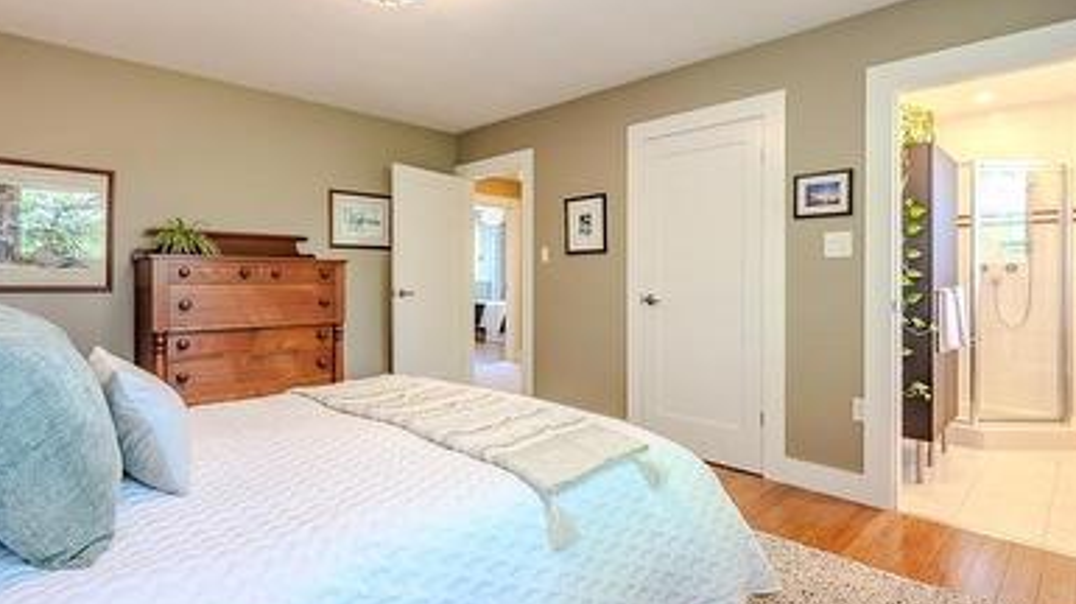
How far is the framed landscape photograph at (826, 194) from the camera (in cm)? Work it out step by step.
Opposite edges: (792, 194), (853, 194)
Real size ≈ 29.5 cm
Apparent size = 853 - 792 = 61 px
Focal length ≈ 590 px
Distance = focal length · real size / apparent size = 590 · 29.5 / 61 = 285.3 cm
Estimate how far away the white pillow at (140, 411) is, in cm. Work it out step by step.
Opposite edges: (93, 348), (185, 494)
Real size ≈ 35.3 cm
Apparent size = √((185 - 93)² + (494 - 348)²) = 173 px
Distance = focal length · real size / apparent size = 590 · 35.3 / 173 = 120.4 cm
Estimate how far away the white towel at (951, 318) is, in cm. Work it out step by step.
Opposite edges: (949, 286), (955, 350)
Real size ≈ 35.8 cm
Apparent size = √((955 - 949)² + (350 - 286)²) = 64 px
Distance = focal length · real size / apparent size = 590 · 35.8 / 64 = 330.0 cm
